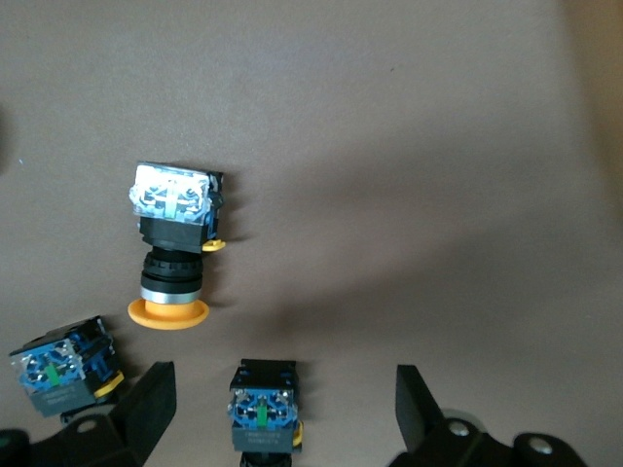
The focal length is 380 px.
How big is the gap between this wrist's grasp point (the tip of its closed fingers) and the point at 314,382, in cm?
6.5

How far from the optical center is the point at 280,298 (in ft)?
0.69

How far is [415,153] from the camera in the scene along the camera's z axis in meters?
0.19

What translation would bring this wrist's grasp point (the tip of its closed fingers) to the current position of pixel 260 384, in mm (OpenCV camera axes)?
(-17, 18, 31)

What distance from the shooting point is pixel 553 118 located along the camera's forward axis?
187 millimetres

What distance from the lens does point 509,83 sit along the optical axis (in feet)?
0.60

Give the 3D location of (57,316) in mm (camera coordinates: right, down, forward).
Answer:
(-148, 47, 215)

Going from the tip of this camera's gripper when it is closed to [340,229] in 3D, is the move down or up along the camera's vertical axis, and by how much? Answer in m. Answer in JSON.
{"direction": "up", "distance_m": 0.063}

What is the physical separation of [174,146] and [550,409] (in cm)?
26.1

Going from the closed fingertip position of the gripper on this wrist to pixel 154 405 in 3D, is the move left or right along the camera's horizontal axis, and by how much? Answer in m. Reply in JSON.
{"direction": "left", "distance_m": 0.045}

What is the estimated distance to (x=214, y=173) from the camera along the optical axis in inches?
7.06

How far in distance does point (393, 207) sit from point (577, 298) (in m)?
0.12

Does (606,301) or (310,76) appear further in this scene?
(606,301)

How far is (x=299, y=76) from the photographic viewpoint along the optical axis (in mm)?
185

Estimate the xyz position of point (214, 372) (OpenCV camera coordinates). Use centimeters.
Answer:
(-5.9, 8.1, 22.1)

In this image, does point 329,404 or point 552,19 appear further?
point 329,404

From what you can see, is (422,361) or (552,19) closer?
(552,19)

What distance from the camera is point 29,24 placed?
183 millimetres

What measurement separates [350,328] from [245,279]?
65 mm

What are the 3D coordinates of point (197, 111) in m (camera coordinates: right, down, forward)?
(-0.059, -0.063, 0.190)

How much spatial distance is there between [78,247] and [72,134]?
0.199ft

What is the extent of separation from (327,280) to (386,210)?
5.0 cm

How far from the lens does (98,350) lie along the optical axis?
20.5cm

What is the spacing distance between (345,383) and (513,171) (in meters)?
0.15

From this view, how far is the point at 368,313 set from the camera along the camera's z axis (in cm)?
21.1
